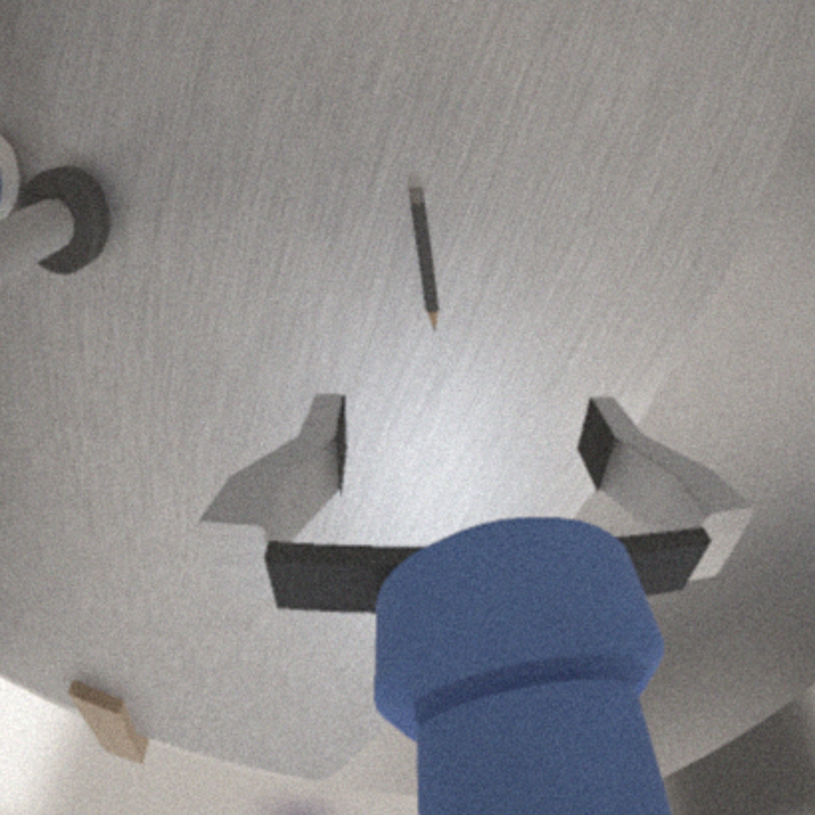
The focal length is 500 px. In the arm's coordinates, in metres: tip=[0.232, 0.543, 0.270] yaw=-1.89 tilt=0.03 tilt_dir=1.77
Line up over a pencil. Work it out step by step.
Pencil: pixel (424, 253)
Spot straight below the gripper: (436, 247)
Gap right in the image ≈ -0.009 m
Gap up in the image ≈ -0.002 m
Image right, in the arm's axes = (cos(yaw), sin(yaw)) = (cos(-1.89), sin(-1.89)) = (-0.314, -0.949)
Image up, in the arm's axes = (-sin(yaw), cos(yaw)) = (0.949, -0.314)
Move = gap right * image right + gap up * image up = -0.009 * (-0.314, -0.949) + (-0.002) * (0.949, -0.314) = (0.001, 0.009) m
Goal = tip + move = (0.232, 0.543) + (0.001, 0.009) = (0.233, 0.552) m
Length of the move = sqrt(0.001^2 + 0.009^2) = 0.009 m
Lined up before the move (within 0.02 m)? 0.009 < 0.02, so yes
